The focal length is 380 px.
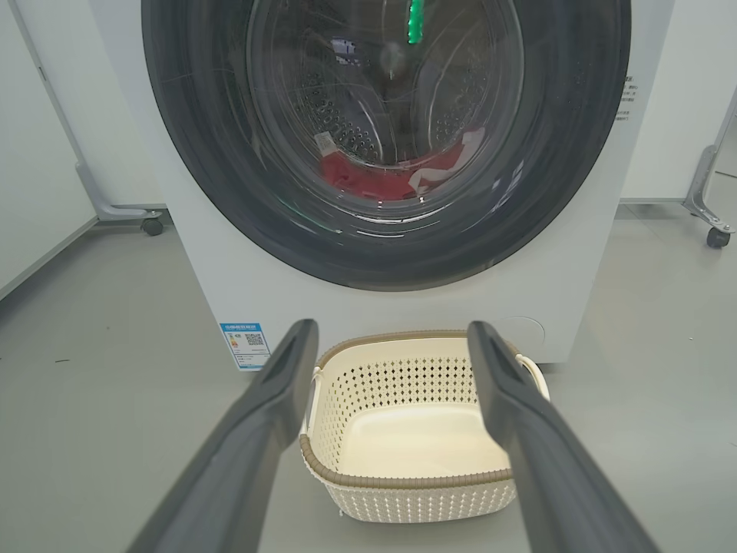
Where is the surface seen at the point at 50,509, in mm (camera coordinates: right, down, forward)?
(-433, 316, 504)

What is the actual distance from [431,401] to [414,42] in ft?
1.586

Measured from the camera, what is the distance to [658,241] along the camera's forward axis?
3.167 feet

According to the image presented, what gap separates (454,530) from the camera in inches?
16.87

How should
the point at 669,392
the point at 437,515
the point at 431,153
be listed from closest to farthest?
the point at 437,515, the point at 431,153, the point at 669,392

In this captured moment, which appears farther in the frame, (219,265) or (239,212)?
(219,265)

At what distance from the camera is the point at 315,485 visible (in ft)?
1.634

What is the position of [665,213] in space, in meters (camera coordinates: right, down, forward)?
(0.942, -0.204, 1.103)

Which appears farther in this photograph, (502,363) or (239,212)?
(239,212)

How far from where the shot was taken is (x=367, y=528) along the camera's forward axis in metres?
0.444

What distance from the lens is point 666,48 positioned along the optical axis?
800mm

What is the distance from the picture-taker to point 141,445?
0.581 meters

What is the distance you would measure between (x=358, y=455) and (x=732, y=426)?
570mm

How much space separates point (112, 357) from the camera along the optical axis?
0.759 metres

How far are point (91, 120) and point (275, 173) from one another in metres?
0.923

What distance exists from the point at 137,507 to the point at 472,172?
24.32 inches

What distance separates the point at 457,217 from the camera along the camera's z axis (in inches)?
17.36

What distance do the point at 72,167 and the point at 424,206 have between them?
110.8cm

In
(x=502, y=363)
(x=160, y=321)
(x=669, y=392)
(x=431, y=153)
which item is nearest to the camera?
(x=502, y=363)

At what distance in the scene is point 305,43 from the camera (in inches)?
16.82

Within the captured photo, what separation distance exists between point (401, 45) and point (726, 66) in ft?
3.033

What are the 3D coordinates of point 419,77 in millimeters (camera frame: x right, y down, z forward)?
(61, -233, 442)

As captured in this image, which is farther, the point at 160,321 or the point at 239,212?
the point at 160,321
